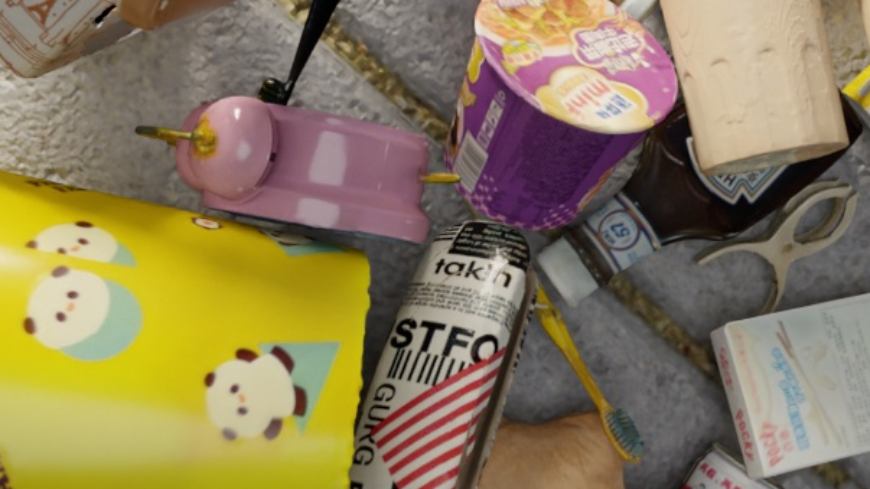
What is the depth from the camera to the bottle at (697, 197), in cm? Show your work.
Opposite edges: (559, 296), (849, 102)
Physical size parallel to the image plane ≈ 19.8 cm
Size in the image = √((849 − 559)² + (296 − 102)²) = 349 px
Focal length ≈ 1320 px
Depth = focal length × physical size ÷ size in the image = 1320 × 19.8 ÷ 349 = 74.9 cm
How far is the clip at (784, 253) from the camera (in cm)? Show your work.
Opposite edges: (858, 201), (760, 312)
Physical size parallel to the image plane ≈ 8.5 cm
Size in the image = √((858 − 760)² + (312 − 201)²) = 148 px
Depth = focal length × physical size ÷ size in the image = 1320 × 8.5 ÷ 148 = 75.8 cm
